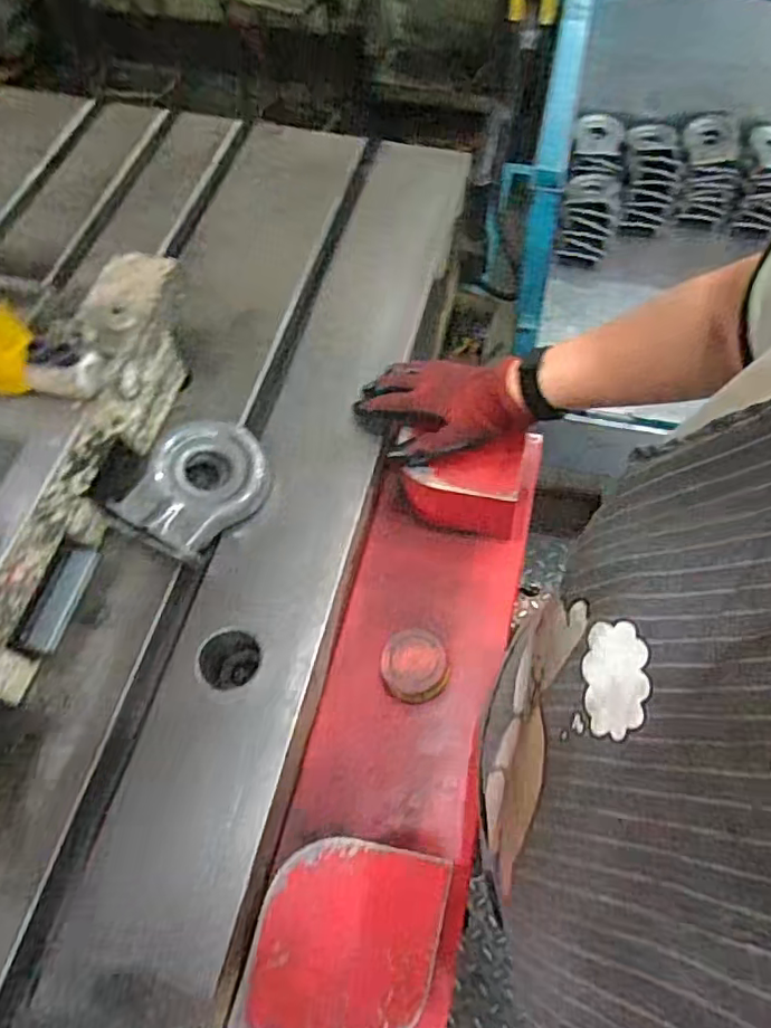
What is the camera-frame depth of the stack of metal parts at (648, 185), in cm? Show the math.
Opposite edges: (656, 120), (648, 236)
Actual size across the view ≈ 22.4 cm
Size in pixels = √((656 − 648)² + (236 − 120)²) = 116 px
Focal length ≈ 650 px
Distance = focal length × actual size / size in pixels = 650 × 22.4 / 116 = 125.5 cm
